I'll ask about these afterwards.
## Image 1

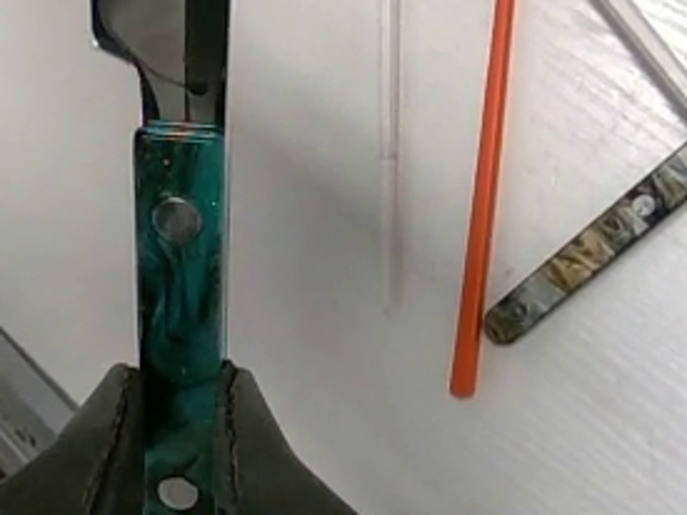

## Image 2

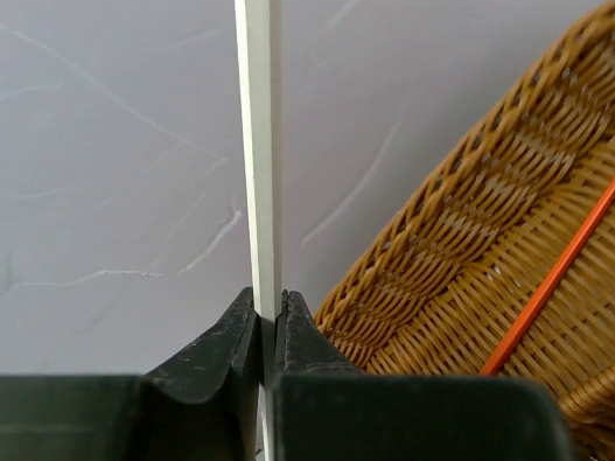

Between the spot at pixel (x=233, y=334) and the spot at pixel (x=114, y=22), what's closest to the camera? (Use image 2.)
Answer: spot at pixel (x=233, y=334)
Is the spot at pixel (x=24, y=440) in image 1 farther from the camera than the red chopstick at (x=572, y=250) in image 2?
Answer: yep
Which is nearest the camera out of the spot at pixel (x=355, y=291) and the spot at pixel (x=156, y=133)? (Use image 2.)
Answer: spot at pixel (x=156, y=133)
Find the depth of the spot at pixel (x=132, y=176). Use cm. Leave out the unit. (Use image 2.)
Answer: 24.3
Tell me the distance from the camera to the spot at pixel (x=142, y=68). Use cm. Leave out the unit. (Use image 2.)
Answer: 21.1
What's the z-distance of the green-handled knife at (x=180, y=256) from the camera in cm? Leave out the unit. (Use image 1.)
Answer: 13.2
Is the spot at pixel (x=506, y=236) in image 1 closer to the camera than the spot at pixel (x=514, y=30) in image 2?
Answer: nope
